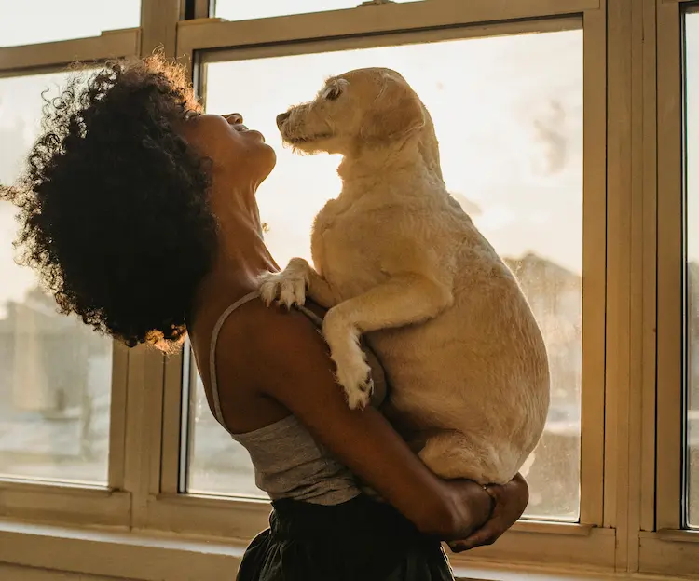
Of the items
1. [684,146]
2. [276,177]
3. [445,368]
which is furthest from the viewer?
[276,177]

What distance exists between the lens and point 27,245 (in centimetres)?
141

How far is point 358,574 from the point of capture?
1161mm

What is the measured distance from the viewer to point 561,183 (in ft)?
6.25

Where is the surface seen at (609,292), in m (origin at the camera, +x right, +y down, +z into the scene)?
(0.57, 0.01, 1.78)

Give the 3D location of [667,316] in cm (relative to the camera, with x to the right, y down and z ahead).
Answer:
(69, 6, 174)

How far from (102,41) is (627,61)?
1.40 meters

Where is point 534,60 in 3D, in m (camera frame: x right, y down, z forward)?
(0.44, -0.55, 1.93)

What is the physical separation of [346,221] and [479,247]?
0.68ft

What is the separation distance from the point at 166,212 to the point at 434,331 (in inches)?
17.7

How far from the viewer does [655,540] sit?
1.74 metres

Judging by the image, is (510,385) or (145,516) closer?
(510,385)

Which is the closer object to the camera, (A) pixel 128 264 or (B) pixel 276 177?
(A) pixel 128 264

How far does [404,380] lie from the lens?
1217 mm

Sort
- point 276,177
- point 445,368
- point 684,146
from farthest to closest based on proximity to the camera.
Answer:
point 276,177 > point 684,146 > point 445,368

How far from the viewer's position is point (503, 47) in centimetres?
195

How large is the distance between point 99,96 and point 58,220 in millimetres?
218

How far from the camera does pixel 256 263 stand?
133cm

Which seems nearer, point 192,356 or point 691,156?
point 691,156

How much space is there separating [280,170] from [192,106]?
2.25 ft

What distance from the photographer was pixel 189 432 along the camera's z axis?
219cm

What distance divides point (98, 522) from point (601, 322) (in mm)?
1439

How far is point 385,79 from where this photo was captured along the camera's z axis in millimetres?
1262
